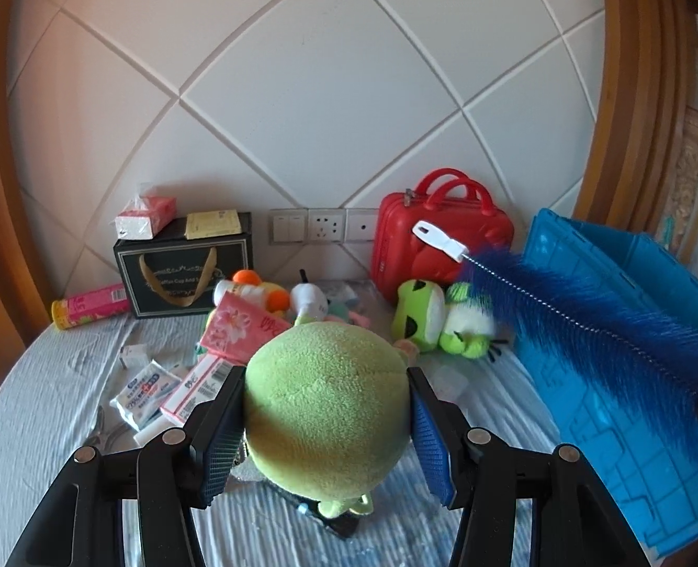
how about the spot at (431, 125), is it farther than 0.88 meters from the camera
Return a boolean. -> false
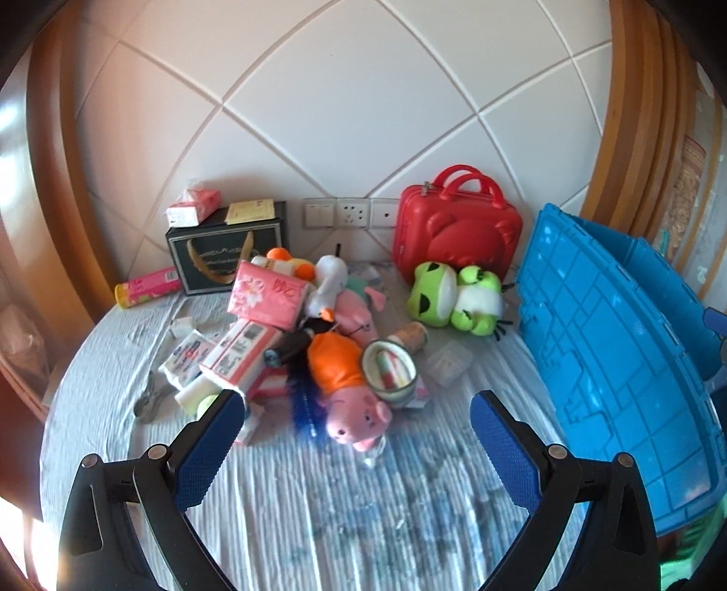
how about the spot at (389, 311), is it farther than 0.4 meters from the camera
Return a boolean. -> true
